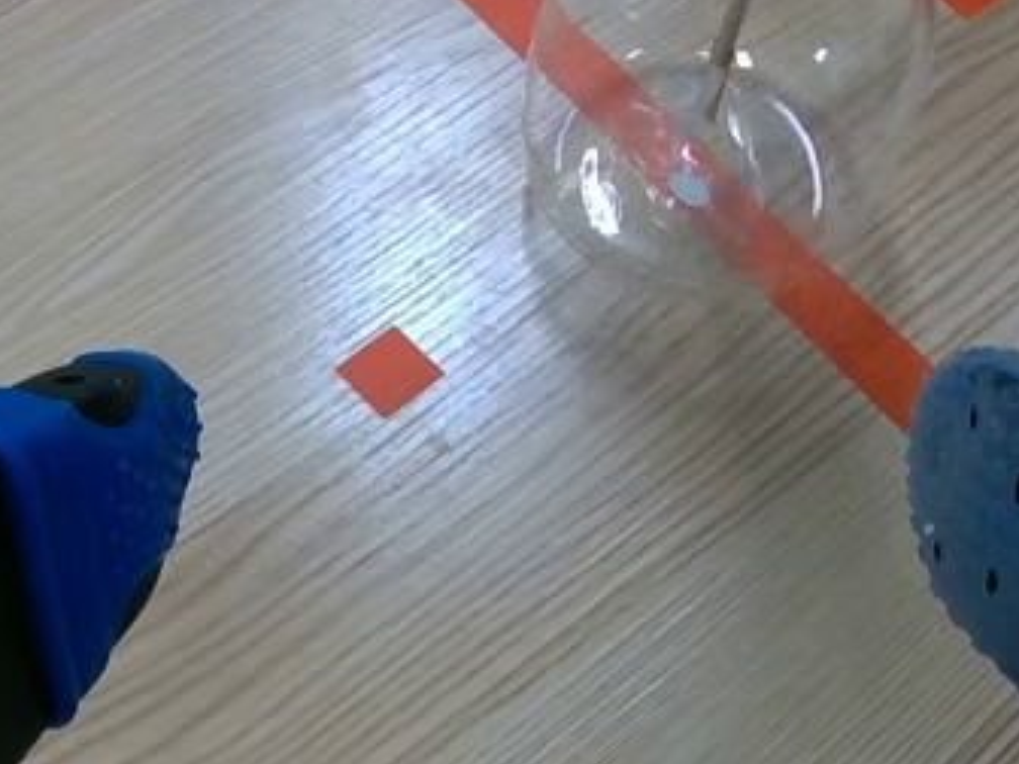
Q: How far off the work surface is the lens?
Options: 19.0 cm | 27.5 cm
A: 27.5 cm
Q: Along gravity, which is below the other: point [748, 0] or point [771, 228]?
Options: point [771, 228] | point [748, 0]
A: point [771, 228]
